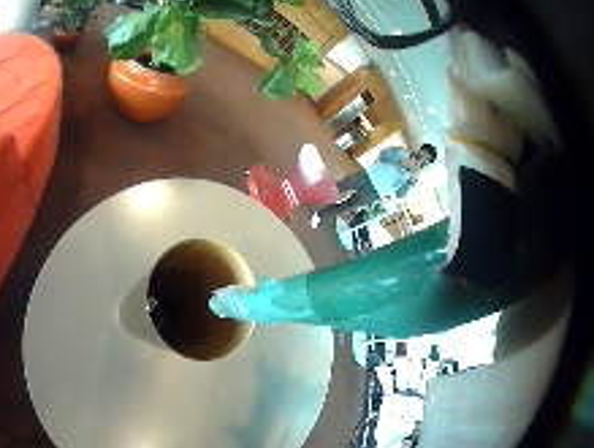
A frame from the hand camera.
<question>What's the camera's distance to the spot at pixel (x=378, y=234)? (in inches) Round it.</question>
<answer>Approximately 162 inches.</answer>
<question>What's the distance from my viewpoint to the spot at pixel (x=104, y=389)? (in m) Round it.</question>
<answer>Approximately 0.16 metres.</answer>
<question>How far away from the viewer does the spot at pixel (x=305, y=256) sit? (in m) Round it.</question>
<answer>Approximately 0.79 metres.</answer>
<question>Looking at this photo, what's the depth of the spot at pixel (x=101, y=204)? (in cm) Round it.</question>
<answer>Approximately 28 centimetres.</answer>
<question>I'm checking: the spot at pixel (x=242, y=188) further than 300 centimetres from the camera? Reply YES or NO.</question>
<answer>NO.</answer>
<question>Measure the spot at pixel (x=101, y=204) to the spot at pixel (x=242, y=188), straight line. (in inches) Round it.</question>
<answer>Approximately 66 inches.</answer>
